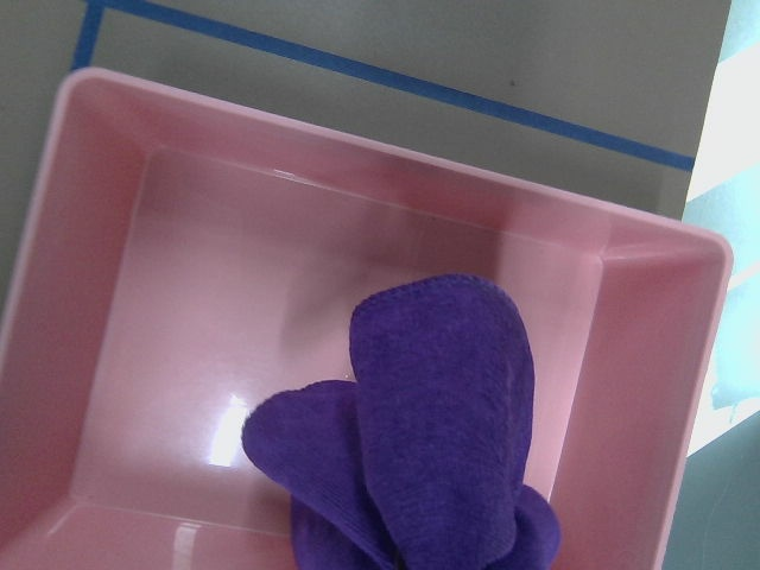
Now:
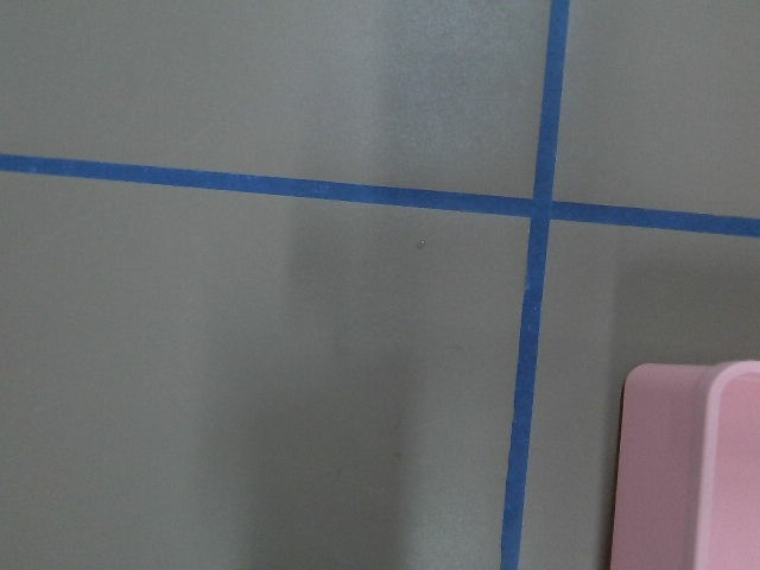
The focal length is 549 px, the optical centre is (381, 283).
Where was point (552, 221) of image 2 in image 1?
[107, 9]
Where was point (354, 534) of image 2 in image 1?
out of view
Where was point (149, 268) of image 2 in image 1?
out of view
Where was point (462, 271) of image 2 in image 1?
[12, 37]
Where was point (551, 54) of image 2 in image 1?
out of view
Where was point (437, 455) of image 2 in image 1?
out of view
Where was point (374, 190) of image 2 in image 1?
out of view
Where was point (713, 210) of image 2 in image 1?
[243, 24]
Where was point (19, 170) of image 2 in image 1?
out of view
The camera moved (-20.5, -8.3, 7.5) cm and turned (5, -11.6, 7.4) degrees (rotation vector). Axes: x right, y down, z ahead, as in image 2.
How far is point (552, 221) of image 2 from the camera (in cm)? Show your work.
Match in image 1: (107, 9)
Lens distortion: small
Without the rotation = (107, 9) rotated by (-5, 11.6, -7.4) degrees = (216, 111)
Shift in x = 216 − 552 = -336 px
Pixels from centre = 216 − 381 = -165 px
Depth = (focal length × move right − pixels from centre × move ahead) / shift = (549 × (-20.5) − (-165) × 7.5) / (-336) = (-11254.5 − (-1237.5)) / (-336) = -10017 / (-336) = 29.8 cm
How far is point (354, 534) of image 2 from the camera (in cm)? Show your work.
Match in image 1: out of view, so can't triangulate
Depth by eye ≈ 29.0 cm
